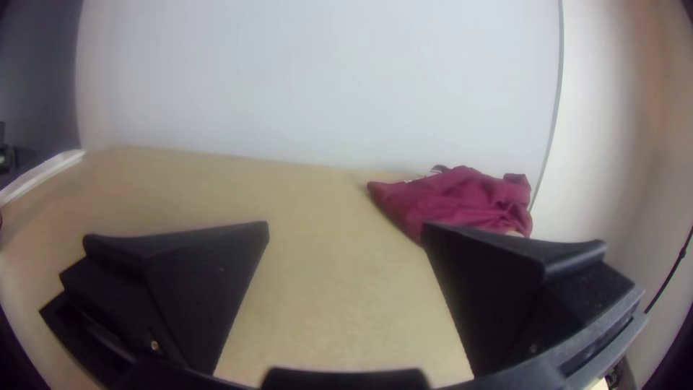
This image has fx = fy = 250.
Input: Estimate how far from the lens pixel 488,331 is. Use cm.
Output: Maybe 5.3 cm.
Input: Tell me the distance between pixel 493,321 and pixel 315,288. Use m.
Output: approx 0.217 m
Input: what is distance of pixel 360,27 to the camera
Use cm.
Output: Estimated at 56.3 cm.
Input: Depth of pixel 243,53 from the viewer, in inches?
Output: Close to 24.2 in.
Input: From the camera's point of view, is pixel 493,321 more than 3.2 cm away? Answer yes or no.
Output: Yes.
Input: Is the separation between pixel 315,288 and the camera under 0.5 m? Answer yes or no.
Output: Yes.
